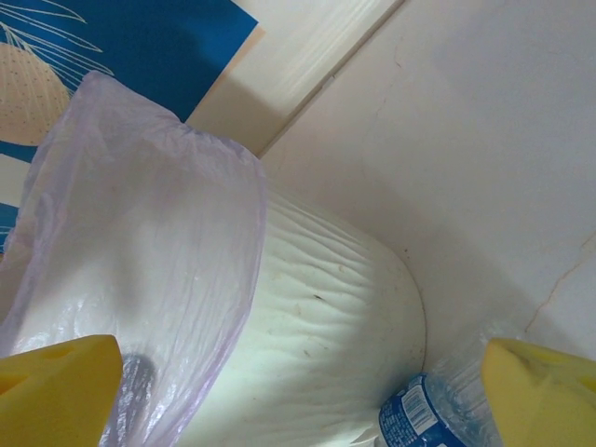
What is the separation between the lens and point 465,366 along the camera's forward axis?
0.935 ft

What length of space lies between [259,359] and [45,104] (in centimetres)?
55.2

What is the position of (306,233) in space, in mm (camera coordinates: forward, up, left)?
(246, -7, -7)

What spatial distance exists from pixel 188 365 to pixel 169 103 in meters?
0.51

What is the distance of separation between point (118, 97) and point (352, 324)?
0.642ft

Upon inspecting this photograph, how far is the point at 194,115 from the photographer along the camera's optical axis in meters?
0.60

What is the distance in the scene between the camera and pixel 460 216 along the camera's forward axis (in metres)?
0.34

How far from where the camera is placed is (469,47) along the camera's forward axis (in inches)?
15.16

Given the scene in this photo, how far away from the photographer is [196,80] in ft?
1.81

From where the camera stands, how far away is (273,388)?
204 millimetres

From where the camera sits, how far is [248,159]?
0.734 feet

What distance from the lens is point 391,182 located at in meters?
0.41

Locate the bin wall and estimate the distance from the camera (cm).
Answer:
(326, 317), 23.2 cm

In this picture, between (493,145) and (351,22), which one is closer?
(493,145)

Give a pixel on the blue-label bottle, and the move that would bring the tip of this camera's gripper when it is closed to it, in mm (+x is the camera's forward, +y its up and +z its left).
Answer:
(419, 419), offset (153, -100, -82)

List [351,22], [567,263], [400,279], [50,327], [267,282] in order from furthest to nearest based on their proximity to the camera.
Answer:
[351,22]
[400,279]
[567,263]
[267,282]
[50,327]

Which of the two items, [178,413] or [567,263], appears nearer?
[178,413]

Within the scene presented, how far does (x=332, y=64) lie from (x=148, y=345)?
20.86 inches

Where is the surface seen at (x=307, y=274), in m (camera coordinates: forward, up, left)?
(0.228, -0.032, -0.007)
